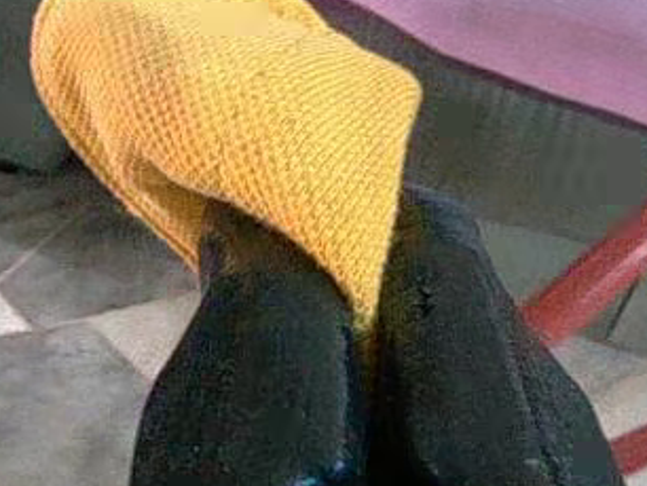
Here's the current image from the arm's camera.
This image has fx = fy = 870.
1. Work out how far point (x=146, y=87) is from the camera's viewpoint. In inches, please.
Point (x=146, y=87) sits about 4 in away.
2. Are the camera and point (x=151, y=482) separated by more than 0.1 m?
Nope
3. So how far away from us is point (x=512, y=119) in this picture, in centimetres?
About 89 cm.
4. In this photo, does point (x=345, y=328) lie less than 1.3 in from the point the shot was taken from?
Nope
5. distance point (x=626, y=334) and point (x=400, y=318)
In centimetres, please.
roughly 111 cm
